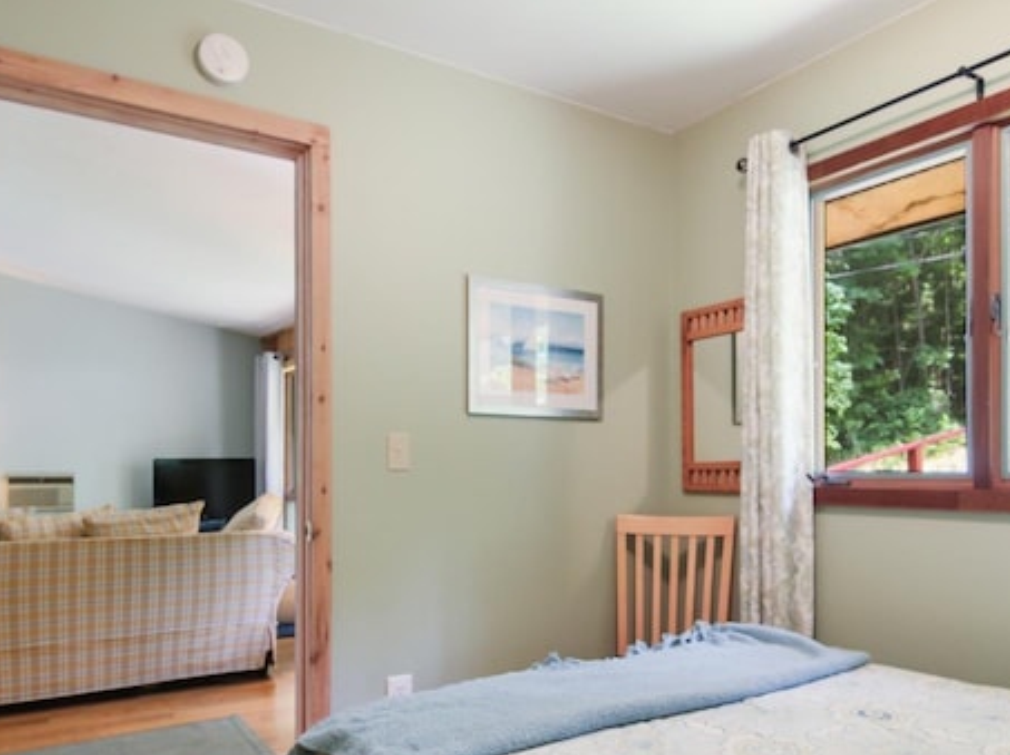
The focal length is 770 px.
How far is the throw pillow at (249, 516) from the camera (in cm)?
446.9
